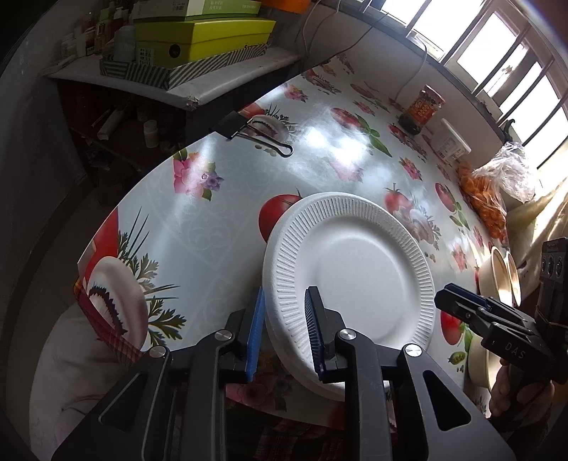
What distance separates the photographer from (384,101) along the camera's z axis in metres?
0.494

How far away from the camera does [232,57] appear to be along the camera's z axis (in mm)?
310

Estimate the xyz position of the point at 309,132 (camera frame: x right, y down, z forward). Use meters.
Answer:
(0.037, -0.145, 0.271)

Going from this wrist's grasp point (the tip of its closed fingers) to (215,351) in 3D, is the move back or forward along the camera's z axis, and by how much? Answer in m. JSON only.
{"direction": "back", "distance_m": 0.061}

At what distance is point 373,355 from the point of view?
0.215ft

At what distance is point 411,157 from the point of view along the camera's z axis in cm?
35.7

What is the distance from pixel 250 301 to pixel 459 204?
0.505m

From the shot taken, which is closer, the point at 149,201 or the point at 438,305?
the point at 149,201

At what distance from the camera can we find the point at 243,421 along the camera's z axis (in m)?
0.115

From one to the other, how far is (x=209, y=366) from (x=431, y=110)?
0.595 m

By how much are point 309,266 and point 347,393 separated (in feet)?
0.360

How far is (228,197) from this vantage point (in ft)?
0.611

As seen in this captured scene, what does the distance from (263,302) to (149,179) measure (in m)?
0.109

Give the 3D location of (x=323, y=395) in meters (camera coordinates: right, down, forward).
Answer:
(0.029, 0.110, 0.121)

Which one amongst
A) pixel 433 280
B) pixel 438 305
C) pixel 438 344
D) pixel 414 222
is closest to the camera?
pixel 438 305

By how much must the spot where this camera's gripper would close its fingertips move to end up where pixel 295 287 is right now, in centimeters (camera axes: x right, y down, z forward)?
(0.9, -0.2, 1.3)

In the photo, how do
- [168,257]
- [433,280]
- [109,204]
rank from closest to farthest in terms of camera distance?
1. [168,257]
2. [433,280]
3. [109,204]

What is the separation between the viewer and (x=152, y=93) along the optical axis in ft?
0.775

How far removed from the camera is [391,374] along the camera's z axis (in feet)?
0.208

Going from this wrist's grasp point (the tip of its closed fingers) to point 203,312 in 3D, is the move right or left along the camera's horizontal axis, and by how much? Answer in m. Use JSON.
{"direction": "left", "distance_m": 0.054}

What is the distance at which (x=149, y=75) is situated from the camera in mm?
217

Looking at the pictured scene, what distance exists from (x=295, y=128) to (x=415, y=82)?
526mm

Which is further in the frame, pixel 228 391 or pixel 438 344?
pixel 438 344

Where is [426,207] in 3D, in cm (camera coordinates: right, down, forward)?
(23.0, -4.9, 29.2)

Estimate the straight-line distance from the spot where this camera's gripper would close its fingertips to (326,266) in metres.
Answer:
0.053

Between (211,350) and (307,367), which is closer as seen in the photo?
(211,350)

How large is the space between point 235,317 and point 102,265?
0.074 m
